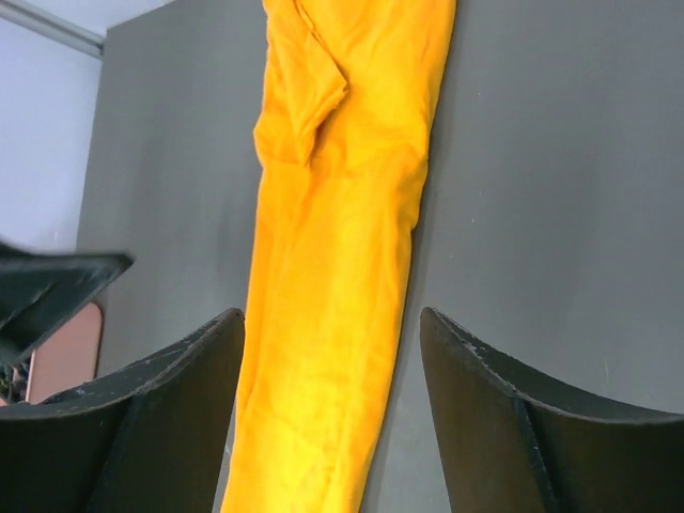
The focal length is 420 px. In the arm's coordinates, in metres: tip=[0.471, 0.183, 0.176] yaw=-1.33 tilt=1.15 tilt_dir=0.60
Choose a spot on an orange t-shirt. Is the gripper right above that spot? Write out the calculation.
Orange t-shirt: at (332, 246)
Going straight down, the gripper lands at: (479, 321)
Gap right in the picture ≈ -0.112 m
Gap up in the picture ≈ 0.059 m
Picture right, in the arm's axes = (cos(yaw), sin(yaw)) = (cos(-1.33), sin(-1.33)) = (0.238, -0.971)
Picture up, in the arm's axes = (-sin(yaw), cos(yaw)) = (0.971, 0.238)
Move = gap right × picture right + gap up × picture up = -0.112 × (0.238, -0.971) + 0.059 × (0.971, 0.238) = (0.031, 0.123) m
Goal = tip + move = (0.471, 0.183) + (0.031, 0.123) = (0.502, 0.306) m
Distance to move = √(0.031² + 0.123²) = 0.127 m
Lined up (within 0.02 m)? 0.127 ≥ 0.02, so no
